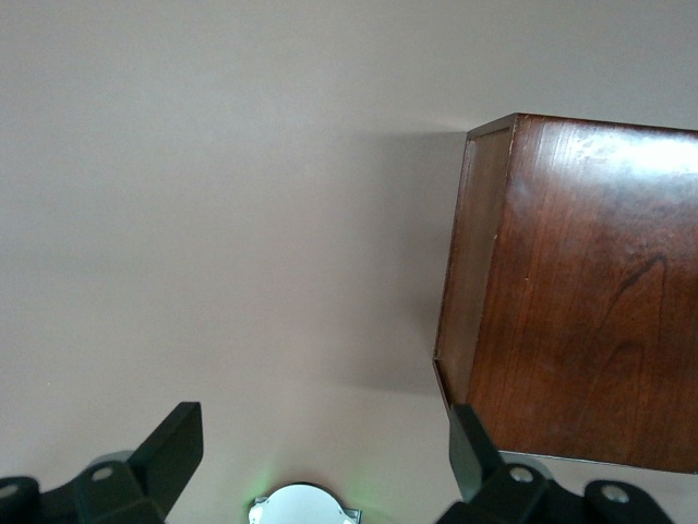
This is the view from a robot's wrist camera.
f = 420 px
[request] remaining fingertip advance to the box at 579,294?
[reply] 25 cm ahead.
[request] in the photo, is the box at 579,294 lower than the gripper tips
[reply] No.
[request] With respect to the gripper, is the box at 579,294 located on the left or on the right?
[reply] Right, as far as I can tell.
